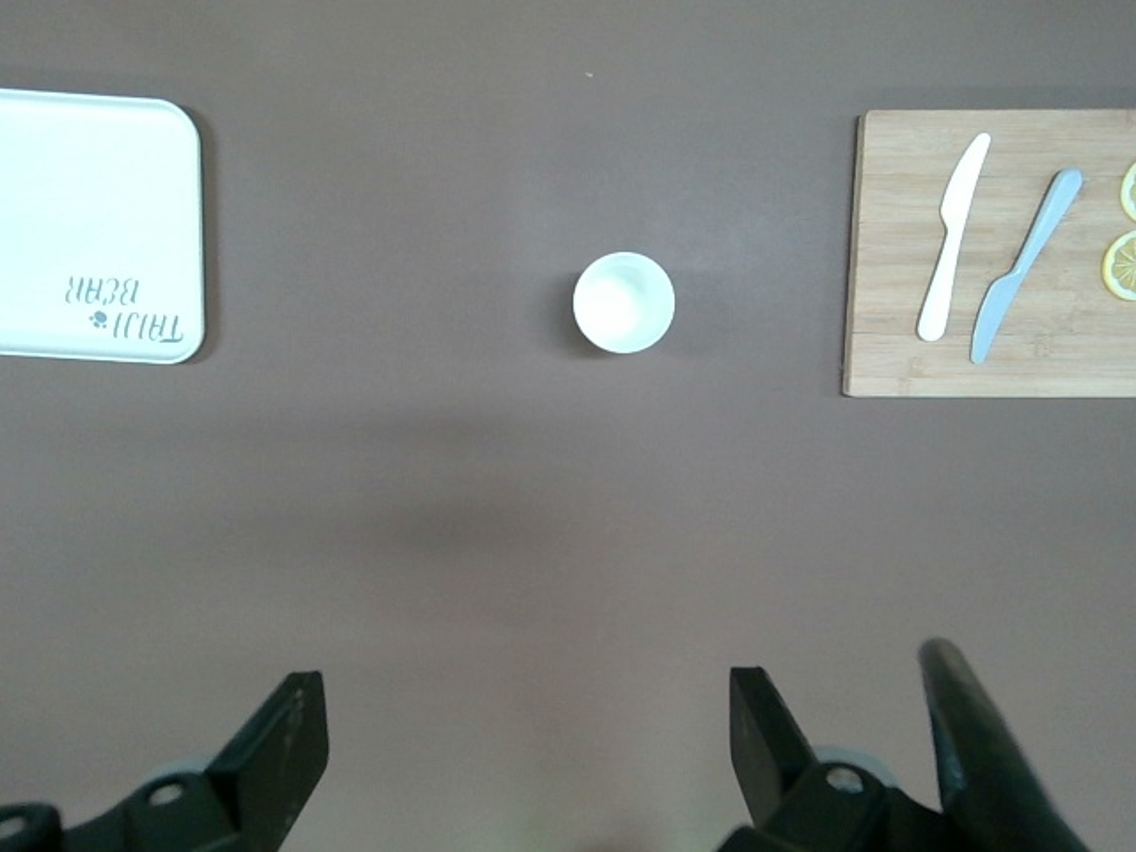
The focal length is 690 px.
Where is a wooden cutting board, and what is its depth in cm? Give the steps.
Location: (1067, 338)
Endpoints: (990, 110), (990, 394)
Size in the image = 394 - 110 = 284 px
Actual size ~ 23.7 cm
Distance from the camera = focal length * actual size / size in the image = 690 * 23.7 / 284 = 57.6 cm
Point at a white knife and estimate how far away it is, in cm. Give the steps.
Location: (961, 190)
Endpoints: (925, 340), (973, 141)
Size in the image = sqrt((973 - 925)**2 + (340 - 141)**2) = 205 px
Actual size ~ 16.7 cm
Distance from the camera = focal length * actual size / size in the image = 690 * 16.7 / 205 = 56.2 cm
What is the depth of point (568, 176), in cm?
58.6
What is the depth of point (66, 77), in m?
0.575
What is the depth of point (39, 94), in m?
0.575
